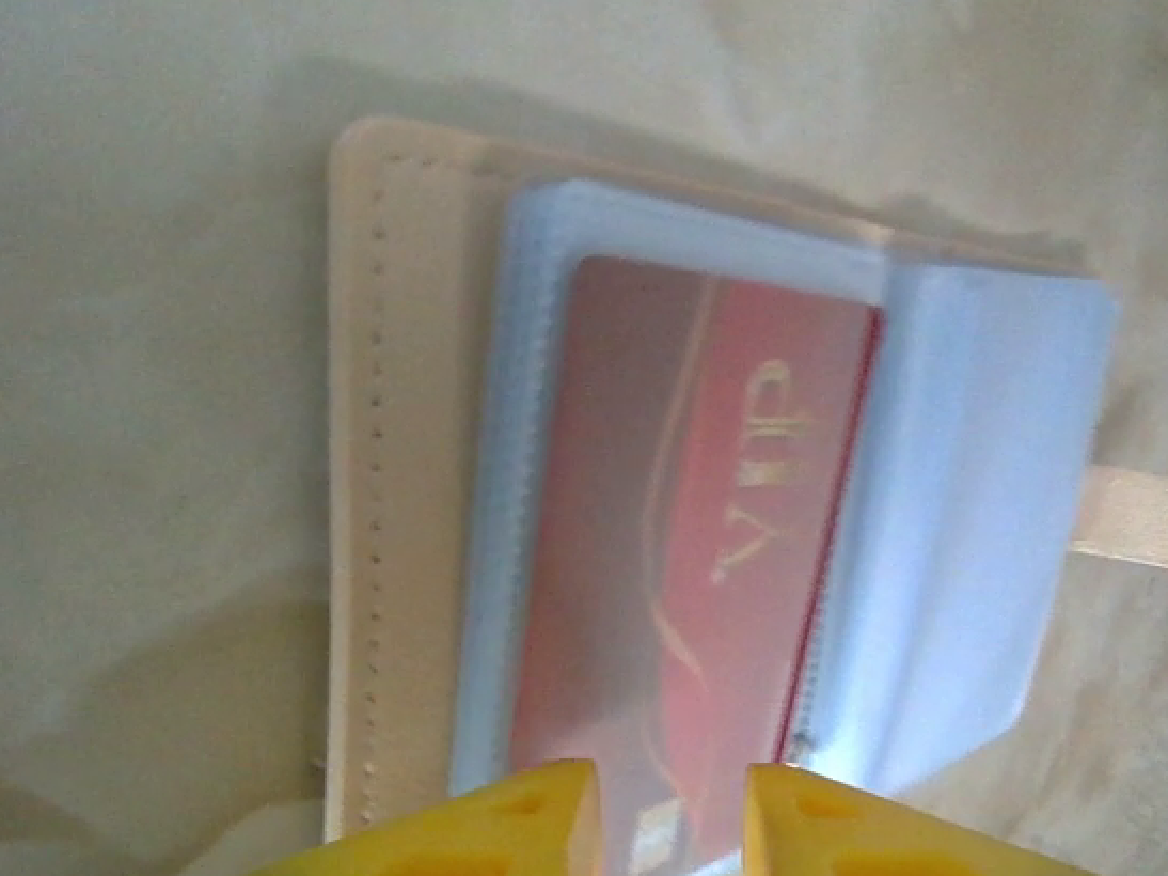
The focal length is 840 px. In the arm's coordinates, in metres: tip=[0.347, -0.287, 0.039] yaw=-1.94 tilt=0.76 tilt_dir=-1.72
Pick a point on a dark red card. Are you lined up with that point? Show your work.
Dark red card: pixel (690, 552)
Going straight down, the gripper lands at: (594, 749)
Gap right in the picture ≈ 0.015 m
Gap up in the picture ≈ 0.022 m
Picture right, in the arm's axes = (cos(yaw), sin(yaw)) = (cos(-1.94), sin(-1.94)) = (-0.361, -0.933)
Picture up, in the arm's axes = (-sin(yaw), cos(yaw)) = (0.933, -0.361)
Move = gap right * picture right + gap up * picture up = 0.015 * (-0.361, -0.933) + 0.022 * (0.933, -0.361) = (0.015, -0.022) m
Target = tip + move = (0.347, -0.287) + (0.015, -0.022) = (0.362, -0.309) m
Distance to move = sqrt(0.015^2 + (-0.022)^2) = 0.027 m
Lined up (within 0.02 m)? 0.027 >= 0.02, so no
